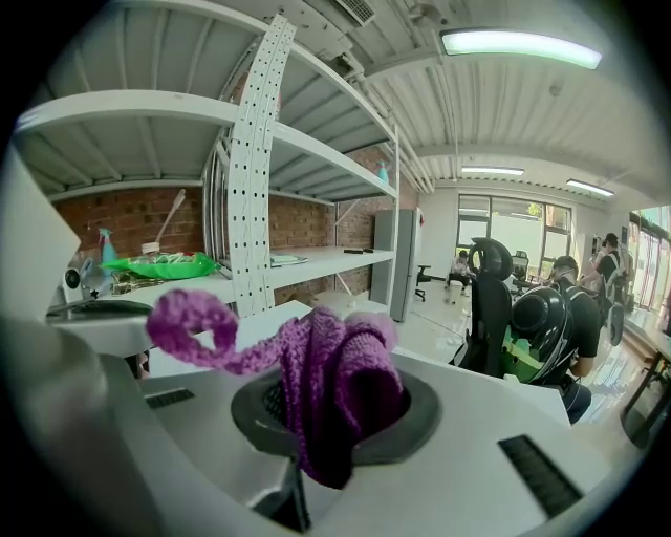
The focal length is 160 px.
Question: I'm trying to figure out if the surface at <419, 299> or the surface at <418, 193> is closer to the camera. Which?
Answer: The surface at <419, 299>

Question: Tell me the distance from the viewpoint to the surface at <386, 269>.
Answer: 210cm

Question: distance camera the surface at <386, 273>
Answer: 211cm

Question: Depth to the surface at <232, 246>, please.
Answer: 32cm

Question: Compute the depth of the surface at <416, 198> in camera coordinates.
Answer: 396cm

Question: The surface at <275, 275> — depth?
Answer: 43cm

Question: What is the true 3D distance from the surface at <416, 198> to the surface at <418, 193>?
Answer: 25cm

